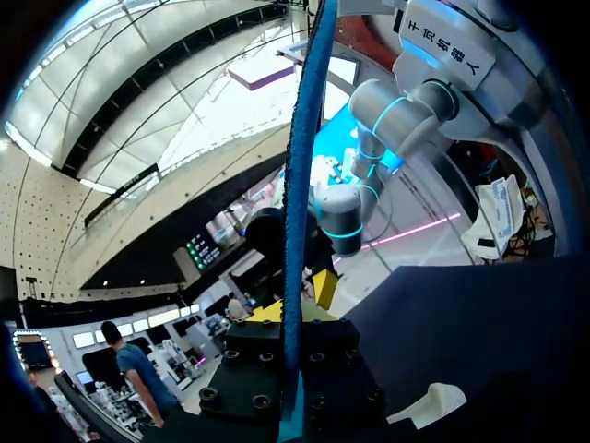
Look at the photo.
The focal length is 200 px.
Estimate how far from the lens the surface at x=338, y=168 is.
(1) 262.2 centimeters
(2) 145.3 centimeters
2

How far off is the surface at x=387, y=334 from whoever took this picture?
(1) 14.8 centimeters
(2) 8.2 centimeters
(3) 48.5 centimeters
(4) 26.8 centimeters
3

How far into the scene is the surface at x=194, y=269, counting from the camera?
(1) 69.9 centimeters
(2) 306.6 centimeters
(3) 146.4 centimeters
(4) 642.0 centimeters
4

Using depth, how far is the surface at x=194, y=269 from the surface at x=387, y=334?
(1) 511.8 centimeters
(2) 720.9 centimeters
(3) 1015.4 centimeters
2

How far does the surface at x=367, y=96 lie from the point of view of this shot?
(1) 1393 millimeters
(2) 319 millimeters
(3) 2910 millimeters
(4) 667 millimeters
2

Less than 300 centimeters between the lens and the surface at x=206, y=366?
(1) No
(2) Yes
1

